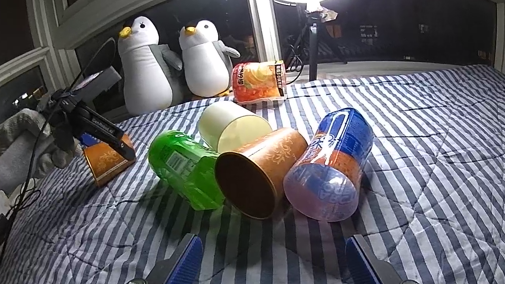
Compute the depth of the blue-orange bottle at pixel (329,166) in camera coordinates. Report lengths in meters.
0.181 meters from the camera.
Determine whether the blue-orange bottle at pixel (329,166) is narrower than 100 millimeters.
Yes.
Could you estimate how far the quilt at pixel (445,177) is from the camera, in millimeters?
Around 226 millimeters.
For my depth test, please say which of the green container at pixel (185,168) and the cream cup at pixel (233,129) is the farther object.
the cream cup
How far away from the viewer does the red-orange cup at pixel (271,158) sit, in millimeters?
About 209 millimeters.
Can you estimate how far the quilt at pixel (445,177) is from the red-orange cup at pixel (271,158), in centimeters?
It's about 20.6 centimeters.
